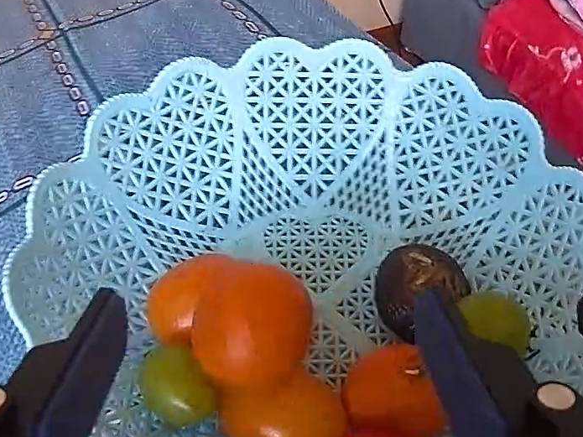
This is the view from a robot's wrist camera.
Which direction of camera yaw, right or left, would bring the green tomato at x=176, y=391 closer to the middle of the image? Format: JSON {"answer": "left"}
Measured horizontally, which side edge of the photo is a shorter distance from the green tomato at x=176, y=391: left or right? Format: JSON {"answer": "left"}
